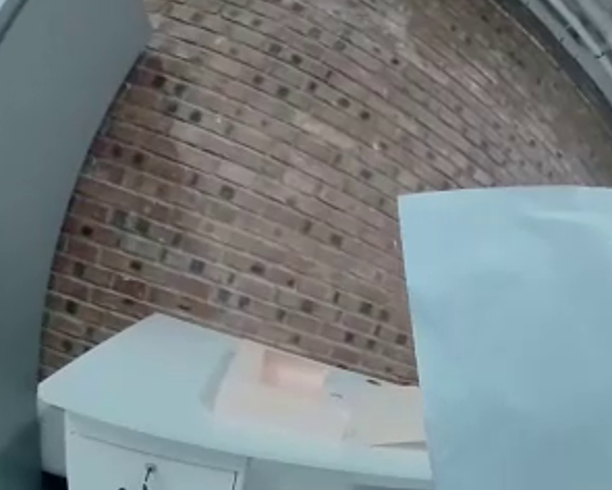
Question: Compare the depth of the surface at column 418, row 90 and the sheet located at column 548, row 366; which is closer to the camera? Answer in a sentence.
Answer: For the surface at column 418, row 90 versus the sheet located at column 548, row 366, closer to the camera is the sheet located at column 548, row 366.

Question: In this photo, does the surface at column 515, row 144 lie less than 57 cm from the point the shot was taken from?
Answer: nope

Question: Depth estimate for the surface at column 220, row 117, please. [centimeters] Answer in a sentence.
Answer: The camera sees the surface at column 220, row 117 at a depth of 107.5 cm.

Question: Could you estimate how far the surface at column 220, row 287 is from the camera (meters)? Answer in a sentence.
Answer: The surface at column 220, row 287 lies at roughly 1.055 m from the camera.

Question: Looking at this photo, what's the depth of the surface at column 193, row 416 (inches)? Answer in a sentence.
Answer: Along the camera's viewing axis, the surface at column 193, row 416 is 19.5 in out.

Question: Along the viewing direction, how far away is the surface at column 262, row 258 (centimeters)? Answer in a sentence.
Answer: From where the picture was taken, the surface at column 262, row 258 is about 107.2 cm away.

